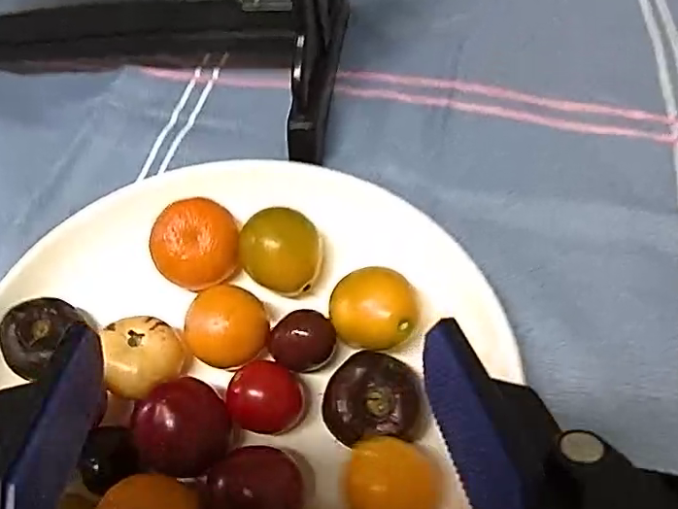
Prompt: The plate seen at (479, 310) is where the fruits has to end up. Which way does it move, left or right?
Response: right

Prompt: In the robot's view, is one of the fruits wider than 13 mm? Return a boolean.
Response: true

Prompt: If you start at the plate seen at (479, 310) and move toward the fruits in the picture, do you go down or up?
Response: down

